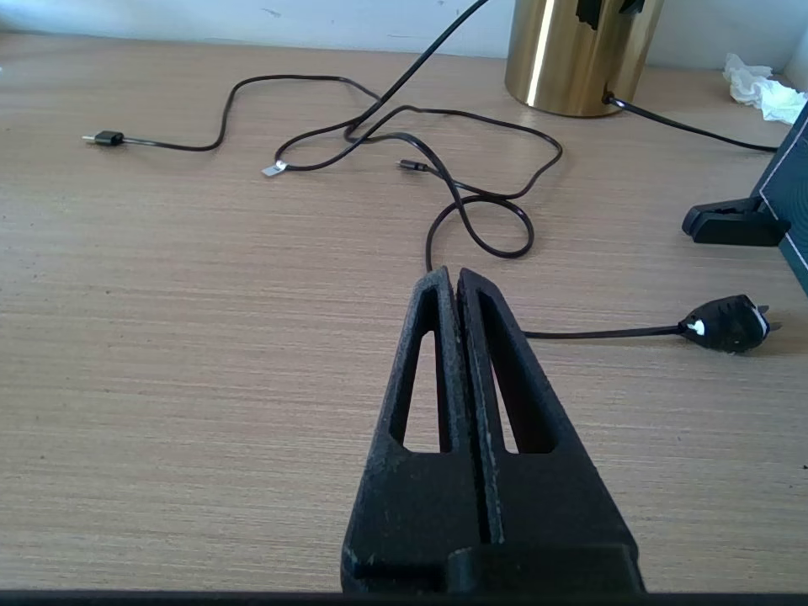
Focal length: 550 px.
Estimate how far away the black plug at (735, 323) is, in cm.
32.4
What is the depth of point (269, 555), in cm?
22.9
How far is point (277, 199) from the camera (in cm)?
39.2
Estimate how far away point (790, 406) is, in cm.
28.9
